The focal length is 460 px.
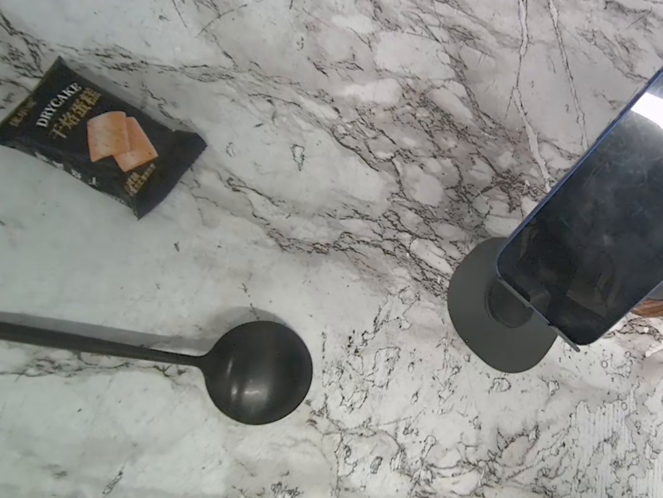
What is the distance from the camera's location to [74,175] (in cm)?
26.8

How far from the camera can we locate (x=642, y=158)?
0.18m

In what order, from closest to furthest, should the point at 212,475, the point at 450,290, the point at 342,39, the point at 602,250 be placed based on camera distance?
the point at 602,250
the point at 212,475
the point at 450,290
the point at 342,39

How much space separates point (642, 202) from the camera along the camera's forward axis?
7.18 inches

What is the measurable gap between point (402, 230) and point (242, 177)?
0.10 metres

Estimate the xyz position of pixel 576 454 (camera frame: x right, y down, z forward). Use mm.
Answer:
(156, 124, 262)

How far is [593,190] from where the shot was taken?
19.0cm

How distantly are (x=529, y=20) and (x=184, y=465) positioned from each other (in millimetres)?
365

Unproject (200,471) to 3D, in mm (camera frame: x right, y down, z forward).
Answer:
(-60, 103, 246)

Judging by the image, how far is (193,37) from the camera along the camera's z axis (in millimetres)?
305

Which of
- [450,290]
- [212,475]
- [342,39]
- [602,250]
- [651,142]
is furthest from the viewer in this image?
[342,39]

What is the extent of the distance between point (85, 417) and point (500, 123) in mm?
290

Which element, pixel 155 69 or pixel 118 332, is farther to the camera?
pixel 155 69

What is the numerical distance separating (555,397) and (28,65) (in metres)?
0.34

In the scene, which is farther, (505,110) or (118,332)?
(505,110)

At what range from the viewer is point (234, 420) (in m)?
0.24

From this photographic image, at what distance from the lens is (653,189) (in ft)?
0.59

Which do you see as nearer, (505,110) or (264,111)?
(264,111)

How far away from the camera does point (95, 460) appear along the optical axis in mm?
245

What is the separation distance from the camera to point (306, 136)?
0.30 metres

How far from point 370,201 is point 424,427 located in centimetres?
13.2

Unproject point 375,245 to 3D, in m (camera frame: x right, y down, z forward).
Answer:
(0.029, -0.002, 0.284)

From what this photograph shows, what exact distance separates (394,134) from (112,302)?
0.18m
